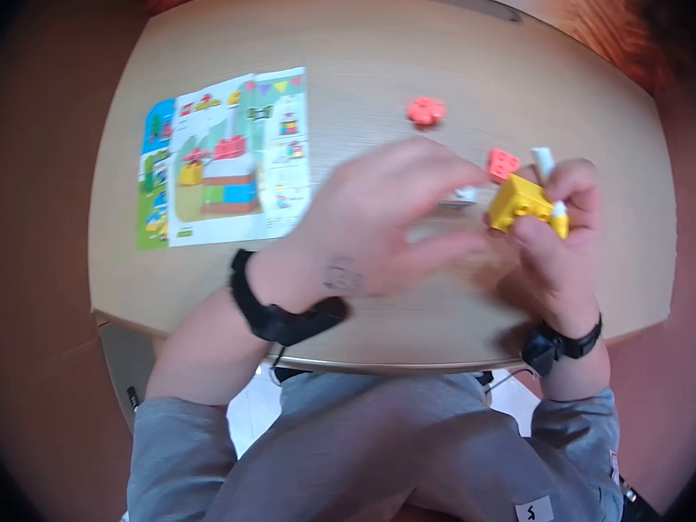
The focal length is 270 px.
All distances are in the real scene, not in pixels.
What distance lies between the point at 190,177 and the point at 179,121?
0.275ft

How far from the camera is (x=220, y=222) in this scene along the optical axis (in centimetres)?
26.5

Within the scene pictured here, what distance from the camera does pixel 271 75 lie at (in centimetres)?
24.7

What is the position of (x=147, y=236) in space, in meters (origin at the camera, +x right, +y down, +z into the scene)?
(-0.256, -0.028, 0.270)

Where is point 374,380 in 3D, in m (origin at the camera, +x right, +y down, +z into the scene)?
(0.034, 0.157, 0.327)

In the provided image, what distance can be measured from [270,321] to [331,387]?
18.8cm

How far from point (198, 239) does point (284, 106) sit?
0.176 m

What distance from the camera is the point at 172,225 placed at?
26.7cm

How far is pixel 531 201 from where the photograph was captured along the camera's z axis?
4.85 inches

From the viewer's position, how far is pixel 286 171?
25.9 cm

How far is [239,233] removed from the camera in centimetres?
26.5

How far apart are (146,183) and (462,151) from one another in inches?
14.99

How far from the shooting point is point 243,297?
189mm

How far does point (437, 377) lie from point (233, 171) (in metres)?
0.344

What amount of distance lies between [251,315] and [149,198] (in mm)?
232

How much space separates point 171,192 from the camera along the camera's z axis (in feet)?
0.864

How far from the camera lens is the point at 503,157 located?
232 millimetres

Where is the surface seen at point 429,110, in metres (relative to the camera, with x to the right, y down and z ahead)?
(0.082, -0.152, 0.231)
